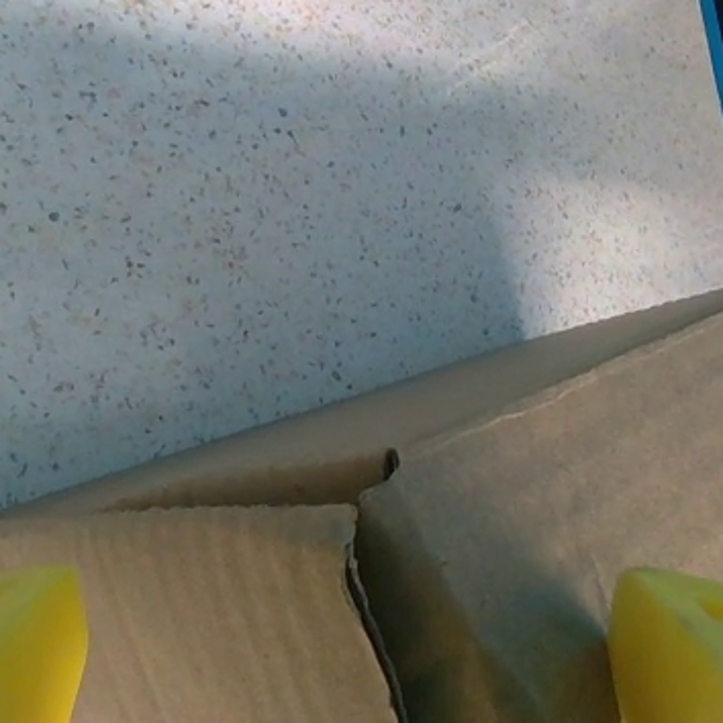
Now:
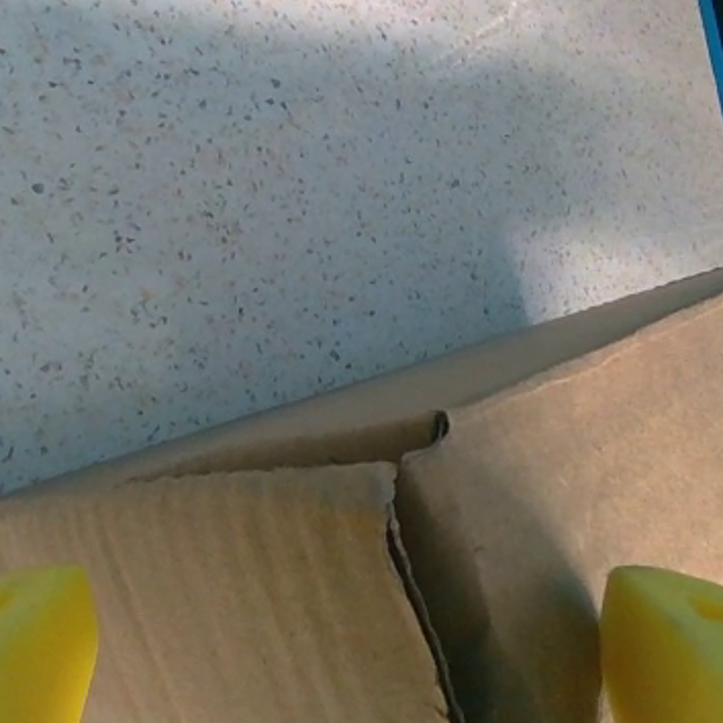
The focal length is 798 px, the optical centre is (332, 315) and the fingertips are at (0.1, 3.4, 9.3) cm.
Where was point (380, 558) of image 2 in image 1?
[341, 593]
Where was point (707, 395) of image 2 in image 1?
[683, 415]
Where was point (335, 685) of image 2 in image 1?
[305, 704]
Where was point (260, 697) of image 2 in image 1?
[240, 713]
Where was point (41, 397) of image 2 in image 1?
[54, 415]
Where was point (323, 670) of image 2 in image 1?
[294, 691]
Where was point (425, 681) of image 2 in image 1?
[381, 703]
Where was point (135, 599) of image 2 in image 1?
[127, 617]
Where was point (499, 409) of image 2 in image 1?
[450, 443]
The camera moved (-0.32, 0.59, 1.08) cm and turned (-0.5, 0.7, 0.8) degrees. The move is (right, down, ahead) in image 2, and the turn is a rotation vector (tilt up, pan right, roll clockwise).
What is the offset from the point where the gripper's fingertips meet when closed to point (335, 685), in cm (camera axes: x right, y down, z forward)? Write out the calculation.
Same point in image 1: (305, 704)
Lens distortion: small, but the shift is too small to rely on once the turn is undone
Depth by eye: about 8.8 cm
Right of the camera = (x - centre x) * depth / focal length = (335 - 332) * 8.8 / 798 = 0.0 cm
Down from the camera = (y - centre y) * depth / focal length = (685 - 315) * 8.8 / 798 = 4.1 cm
From the fingertips = (right, down, depth) - fingertips = (0.0, 4.1, 8.8) - (0.1, 3.4, 9.3) = (-0.1, 0.7, -0.5) cm
If I closed now, would that point be between the fingertips? yes
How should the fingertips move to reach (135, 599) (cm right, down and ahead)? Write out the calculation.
Same point in image 1: (127, 617)
Lens distortion: too large to triangulate
Depth by eye: about 11.6 cm
Right of the camera = (x - centre x) * depth / focal length = (135 - 332) * 11.6 / 798 = -2.9 cm
Down from the camera = (y - centre y) * depth / focal length = (599 - 315) * 11.6 / 798 = 4.1 cm
From the fingertips = (right, down, depth) - fingertips = (-2.9, 4.1, 11.6) - (0.1, 3.4, 9.3) = (-3.0, 0.7, 2.3) cm
If I closed now, would that point be between the fingertips? no
